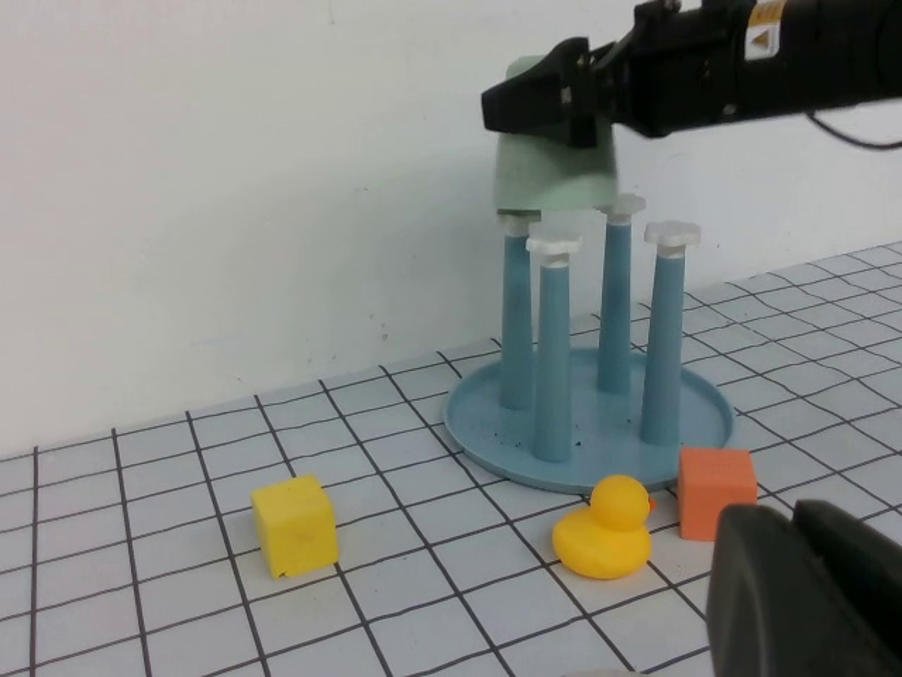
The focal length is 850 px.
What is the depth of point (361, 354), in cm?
65.0
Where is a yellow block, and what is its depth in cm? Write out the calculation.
Pixel: (292, 511)
Endpoints: (283, 483), (309, 571)
Apparent size = sqrt((309 - 283)^2 + (571 - 483)^2) = 92 px
True size ≈ 4.6 cm
Depth = focal length * true size / apparent size = 850 * 4.6 / 92 = 42.5 cm
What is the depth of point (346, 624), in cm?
40.1
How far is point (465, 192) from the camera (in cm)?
63.7
